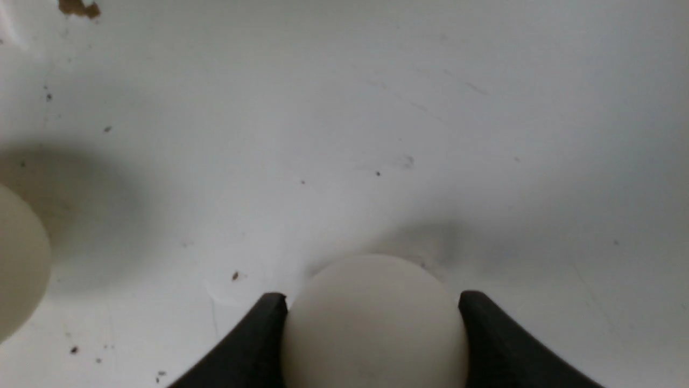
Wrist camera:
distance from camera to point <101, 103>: 106 mm
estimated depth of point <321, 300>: 98 mm
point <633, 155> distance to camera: 130 mm
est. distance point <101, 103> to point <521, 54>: 96 mm
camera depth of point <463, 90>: 117 mm
